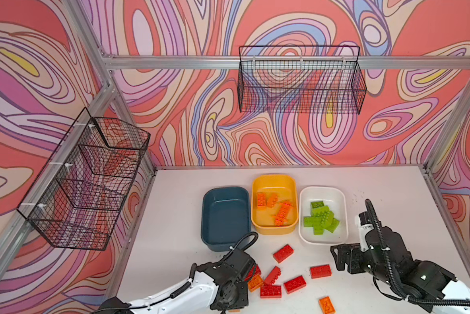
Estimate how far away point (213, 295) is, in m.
0.598
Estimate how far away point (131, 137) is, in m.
0.895
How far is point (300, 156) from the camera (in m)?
1.262
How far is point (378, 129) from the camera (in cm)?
115.7
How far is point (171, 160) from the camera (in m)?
1.258
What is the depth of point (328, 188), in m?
1.094
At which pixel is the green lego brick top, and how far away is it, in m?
(321, 213), 1.058 m
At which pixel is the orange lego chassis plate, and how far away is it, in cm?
(282, 213), 106.1 cm
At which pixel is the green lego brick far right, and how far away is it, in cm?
(332, 227), 102.4 cm
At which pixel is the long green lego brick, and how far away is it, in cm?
(309, 222), 104.3 cm
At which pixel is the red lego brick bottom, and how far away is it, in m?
(268, 291), 0.879 m
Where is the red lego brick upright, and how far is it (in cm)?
(275, 271), 91.4 cm
